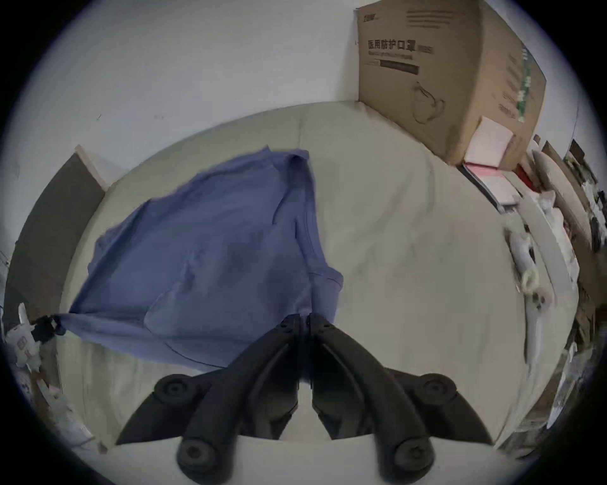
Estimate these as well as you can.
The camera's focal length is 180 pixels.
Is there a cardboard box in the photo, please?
Yes, there is.
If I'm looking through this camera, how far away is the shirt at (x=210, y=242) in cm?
That's 23.2 cm.
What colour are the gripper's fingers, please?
They are black.
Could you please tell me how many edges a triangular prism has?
A triangular prism has nine edges.
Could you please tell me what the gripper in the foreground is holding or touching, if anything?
The gripper appears to be touching the edge of a piece of blue fabric.
